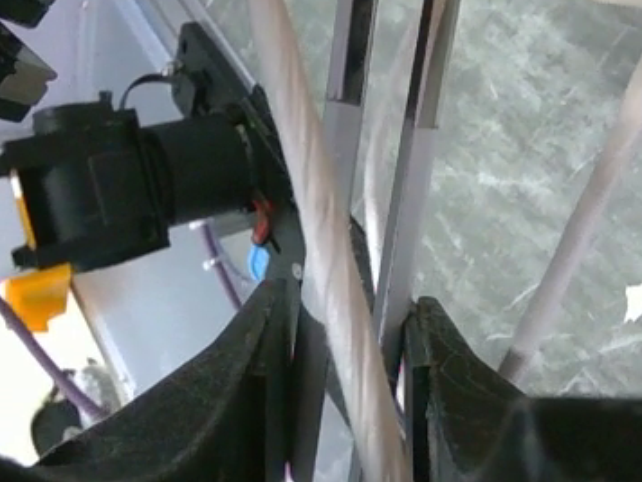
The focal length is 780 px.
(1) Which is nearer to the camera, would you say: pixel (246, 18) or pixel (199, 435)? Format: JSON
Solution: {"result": "pixel (199, 435)"}
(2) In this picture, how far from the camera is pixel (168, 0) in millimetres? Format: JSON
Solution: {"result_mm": 560}
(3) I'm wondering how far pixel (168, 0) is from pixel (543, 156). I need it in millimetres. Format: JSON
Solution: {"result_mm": 351}
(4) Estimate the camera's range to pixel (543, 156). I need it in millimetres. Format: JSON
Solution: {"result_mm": 303}
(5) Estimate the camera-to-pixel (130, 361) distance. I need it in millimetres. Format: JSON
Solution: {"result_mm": 875}
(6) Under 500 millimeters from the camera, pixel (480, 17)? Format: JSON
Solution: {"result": true}
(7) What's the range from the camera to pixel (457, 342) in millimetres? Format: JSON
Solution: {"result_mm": 113}
